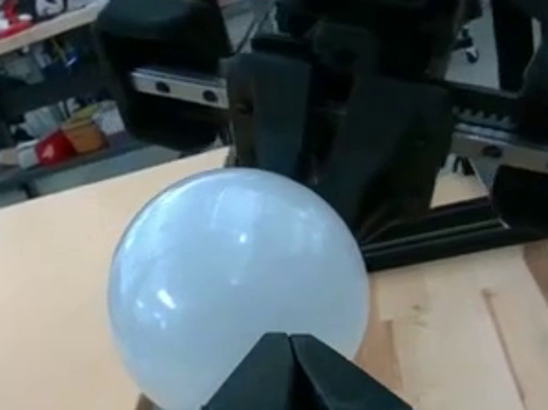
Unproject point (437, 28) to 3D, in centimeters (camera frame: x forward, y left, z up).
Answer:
(19.3, -5.0, 5.4)

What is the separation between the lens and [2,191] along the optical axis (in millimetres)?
2736

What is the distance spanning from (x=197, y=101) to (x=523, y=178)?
119 mm

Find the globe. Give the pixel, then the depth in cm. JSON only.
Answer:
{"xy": [230, 288], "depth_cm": 12.6}

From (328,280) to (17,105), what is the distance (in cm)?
298.6

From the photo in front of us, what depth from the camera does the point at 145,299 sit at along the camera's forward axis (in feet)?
0.42

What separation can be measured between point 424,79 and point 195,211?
0.10m

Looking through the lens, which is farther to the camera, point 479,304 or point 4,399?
point 4,399

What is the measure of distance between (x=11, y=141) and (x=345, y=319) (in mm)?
3052

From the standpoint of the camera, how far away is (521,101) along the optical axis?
187mm

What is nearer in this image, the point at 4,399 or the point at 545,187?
the point at 545,187

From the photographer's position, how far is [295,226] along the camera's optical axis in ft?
0.44

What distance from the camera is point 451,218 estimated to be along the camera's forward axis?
634mm

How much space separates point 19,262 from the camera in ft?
2.90

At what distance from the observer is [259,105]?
190 mm

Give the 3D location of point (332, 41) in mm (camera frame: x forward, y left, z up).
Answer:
(192, -18, 51)

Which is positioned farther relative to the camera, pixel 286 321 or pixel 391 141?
pixel 391 141

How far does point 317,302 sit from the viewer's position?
5.12 inches
